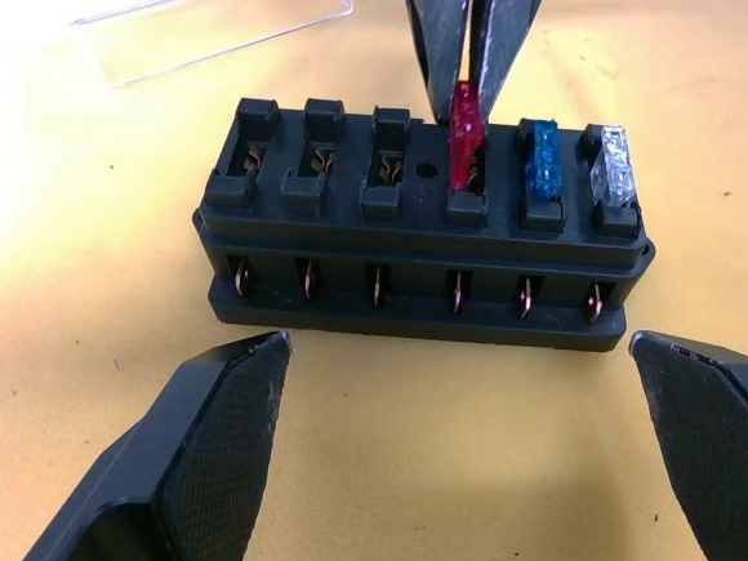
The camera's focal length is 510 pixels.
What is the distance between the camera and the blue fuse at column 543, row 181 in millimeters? 102
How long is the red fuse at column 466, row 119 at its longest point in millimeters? 20
